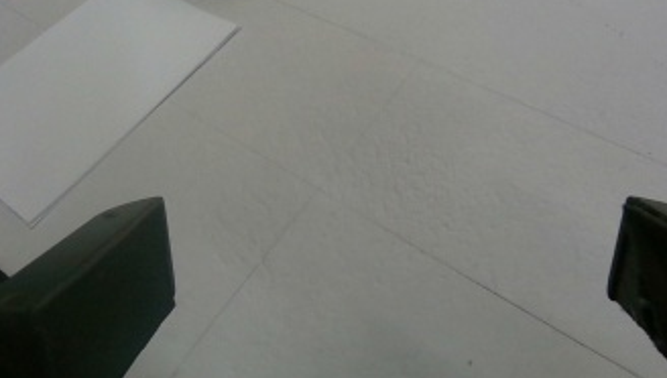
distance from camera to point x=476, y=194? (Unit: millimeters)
Depth: 193mm.
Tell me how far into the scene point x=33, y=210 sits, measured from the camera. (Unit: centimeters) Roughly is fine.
Point x=33, y=210 sits about 21cm away.
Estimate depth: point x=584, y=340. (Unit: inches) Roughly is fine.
Roughly 6in.
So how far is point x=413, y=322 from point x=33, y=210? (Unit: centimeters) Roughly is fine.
It comes to 18cm.
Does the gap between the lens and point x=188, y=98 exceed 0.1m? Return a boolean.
true
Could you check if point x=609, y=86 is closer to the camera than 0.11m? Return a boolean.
false
